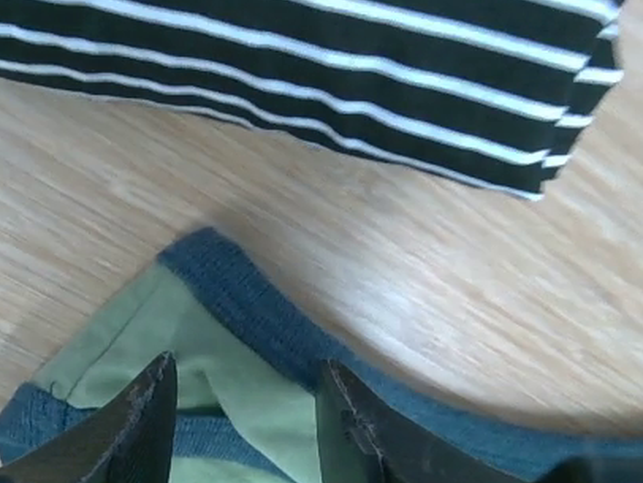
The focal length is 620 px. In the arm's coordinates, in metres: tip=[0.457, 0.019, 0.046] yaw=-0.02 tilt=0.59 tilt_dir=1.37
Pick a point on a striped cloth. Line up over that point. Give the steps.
Striped cloth: pixel (433, 41)
Where the gripper would land: (240, 333)
Gap right in the image ≈ 0.031 m
Gap up in the image ≈ 0.073 m
Image right, in the arm's axes = (cos(yaw), sin(yaw)) = (cos(-0.02), sin(-0.02)) = (1.000, -0.020)
Image up, in the arm's axes = (-sin(yaw), cos(yaw)) = (0.020, 1.000)
Move = gap right · image right + gap up · image up = 0.031 · (1.000, -0.020) + 0.073 · (0.020, 1.000) = (0.032, 0.072) m
Goal = tip + move = (0.457, 0.019) + (0.032, 0.072) = (0.489, 0.091) m
Distance to move = √(0.032² + 0.072²) = 0.079 m
Lined up to begin with (within 0.02 m)? 0.079 ≥ 0.02, so no
